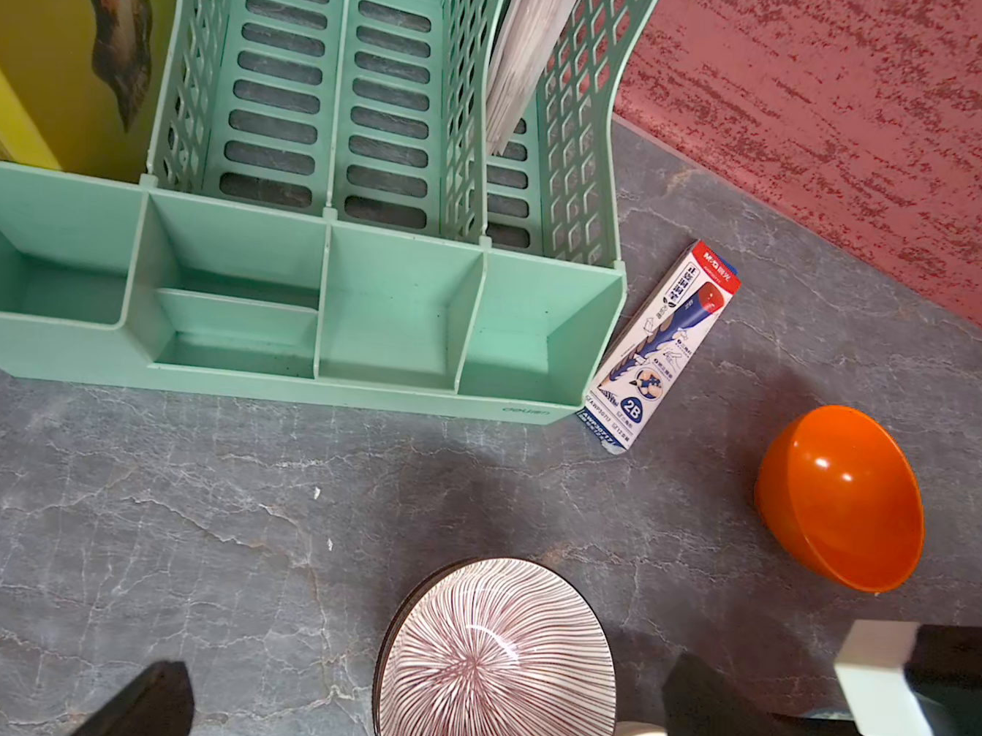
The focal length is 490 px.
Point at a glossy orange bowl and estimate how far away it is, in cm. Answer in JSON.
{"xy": [836, 483], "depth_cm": 36.0}
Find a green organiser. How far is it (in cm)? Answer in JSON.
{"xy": [330, 257], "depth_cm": 25.9}
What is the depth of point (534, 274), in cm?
27.2
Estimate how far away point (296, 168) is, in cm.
33.5
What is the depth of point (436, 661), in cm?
25.7
